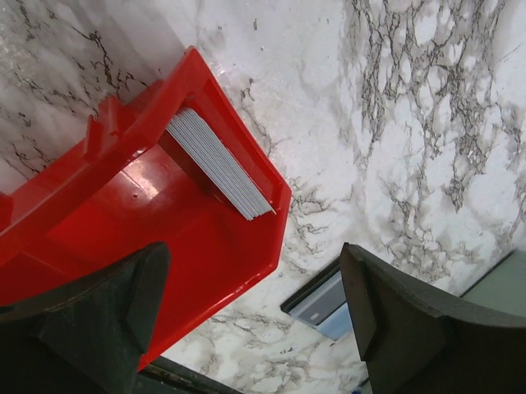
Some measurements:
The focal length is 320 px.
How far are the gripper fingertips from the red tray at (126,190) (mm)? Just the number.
114

